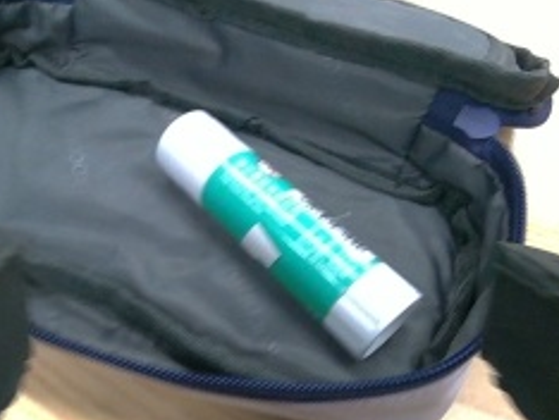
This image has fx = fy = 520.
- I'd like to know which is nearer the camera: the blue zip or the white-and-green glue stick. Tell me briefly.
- The white-and-green glue stick is closest.
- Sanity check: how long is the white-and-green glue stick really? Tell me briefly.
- Looks like 99 millimetres.
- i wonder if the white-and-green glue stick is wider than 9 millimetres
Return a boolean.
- true
